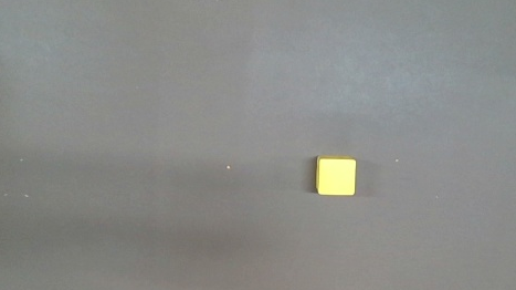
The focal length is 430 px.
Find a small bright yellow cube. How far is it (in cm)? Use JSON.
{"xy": [336, 172], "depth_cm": 58.3}
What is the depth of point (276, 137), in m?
0.622
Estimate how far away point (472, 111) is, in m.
0.605
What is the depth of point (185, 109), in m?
0.618
